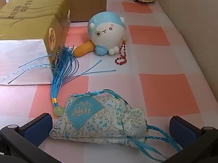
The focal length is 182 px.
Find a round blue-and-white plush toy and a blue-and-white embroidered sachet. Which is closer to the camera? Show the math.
Round blue-and-white plush toy: pixel (106, 32), depth ≈ 20.3 cm
Blue-and-white embroidered sachet: pixel (101, 119), depth ≈ 12.9 cm
Compare the depths: 12.9 < 20.3
Closer: blue-and-white embroidered sachet
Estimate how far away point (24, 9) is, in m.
0.190
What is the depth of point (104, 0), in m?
0.267
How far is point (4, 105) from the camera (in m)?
0.163
